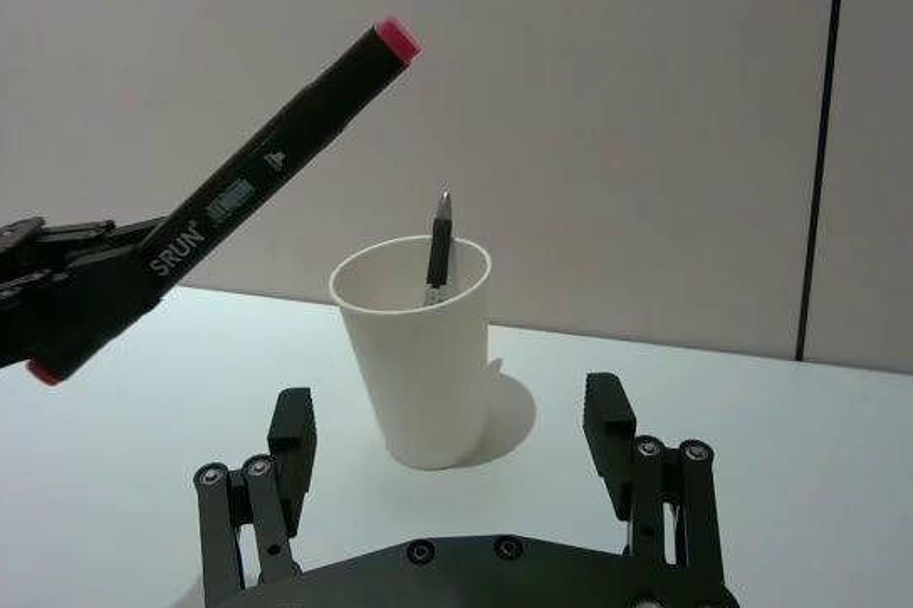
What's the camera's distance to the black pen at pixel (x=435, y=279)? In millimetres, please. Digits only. 384
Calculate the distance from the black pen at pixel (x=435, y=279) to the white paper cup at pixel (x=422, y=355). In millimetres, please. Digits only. 61
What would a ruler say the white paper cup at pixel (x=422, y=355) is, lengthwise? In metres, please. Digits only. 0.129
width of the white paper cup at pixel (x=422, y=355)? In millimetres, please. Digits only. 70
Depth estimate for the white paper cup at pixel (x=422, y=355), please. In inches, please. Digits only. 13.1
